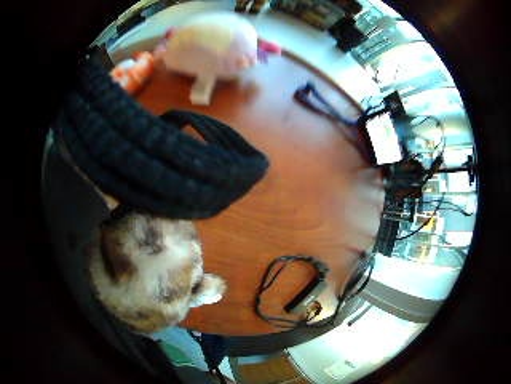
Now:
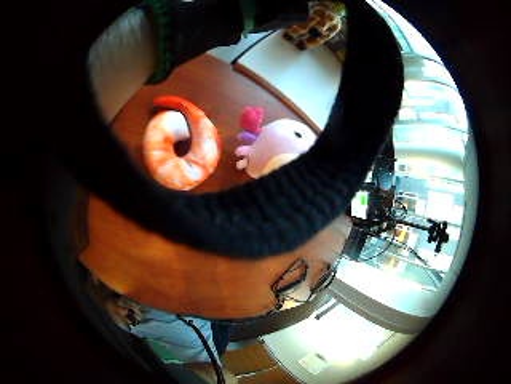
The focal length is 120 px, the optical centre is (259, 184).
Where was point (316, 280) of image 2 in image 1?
[344, 285]
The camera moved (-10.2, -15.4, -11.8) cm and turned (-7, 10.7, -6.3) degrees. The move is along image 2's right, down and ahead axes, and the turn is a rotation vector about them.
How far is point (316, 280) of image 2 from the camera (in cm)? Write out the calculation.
Match in image 1: (344, 285)
Lens distortion: too large to triangulate
Estimated depth ≈ 42.6 cm
